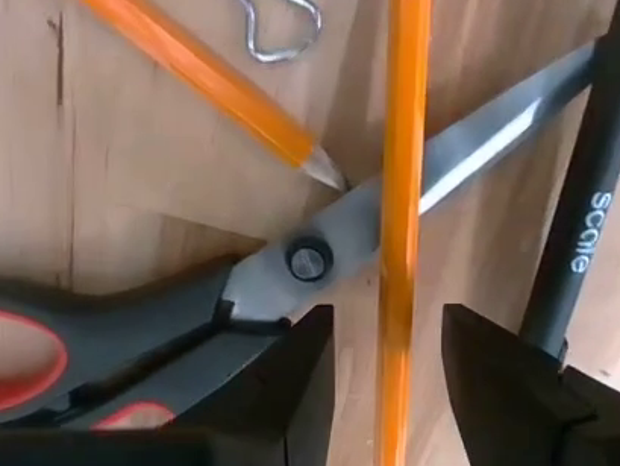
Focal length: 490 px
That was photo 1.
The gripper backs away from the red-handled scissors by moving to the right.
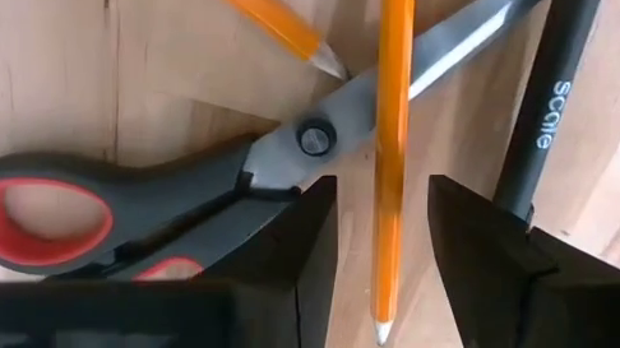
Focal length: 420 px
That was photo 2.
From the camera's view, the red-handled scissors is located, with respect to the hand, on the left.
